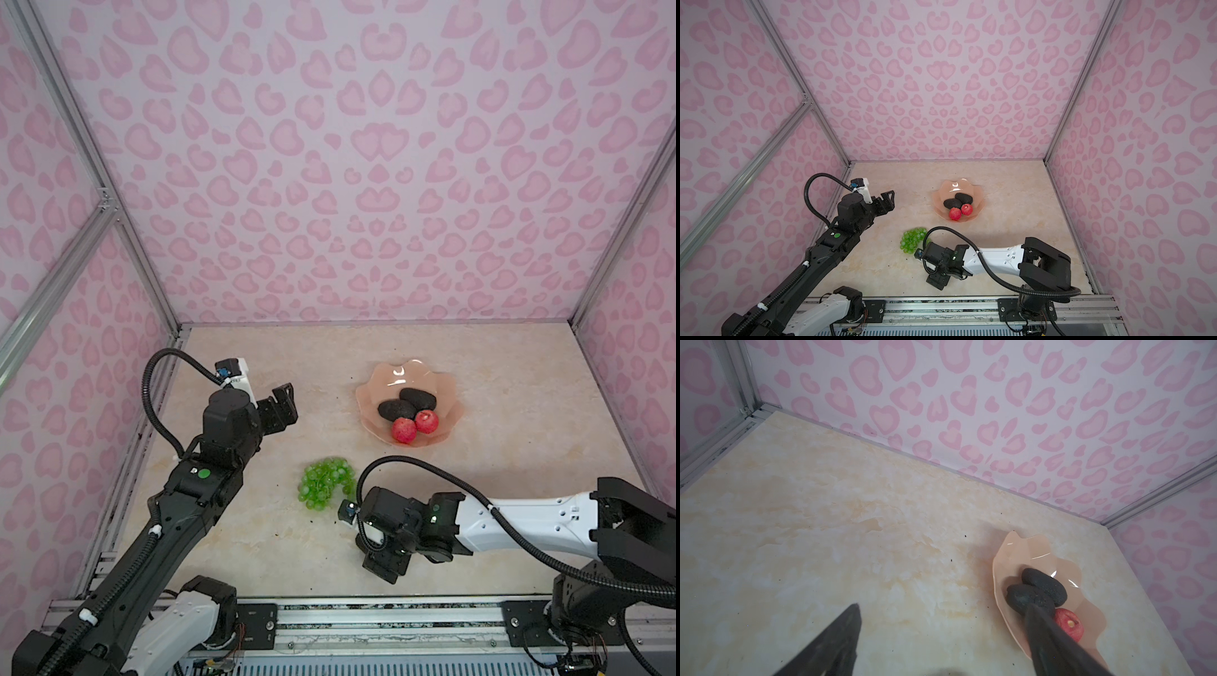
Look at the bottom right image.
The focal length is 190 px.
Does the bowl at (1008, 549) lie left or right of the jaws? right
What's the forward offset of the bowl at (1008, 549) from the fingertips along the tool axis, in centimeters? 25.8 centimeters
